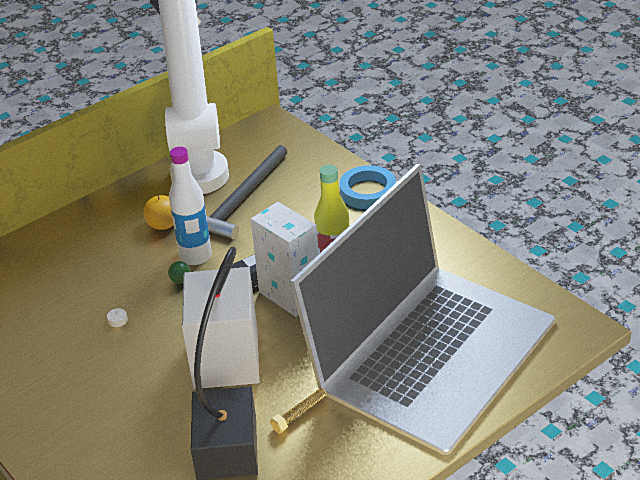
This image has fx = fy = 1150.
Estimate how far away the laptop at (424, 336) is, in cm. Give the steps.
Actual size ≈ 35.0 cm
Edges: (335, 239), (488, 405)
Size in the image = √((488 − 335)² + (405 − 239)²) = 226 px
Depth = focal length × actual size / size in the image = 1150 × 35.0 / 226 = 178.1 cm
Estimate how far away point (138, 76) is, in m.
4.07
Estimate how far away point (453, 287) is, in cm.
199.4
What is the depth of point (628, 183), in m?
3.44
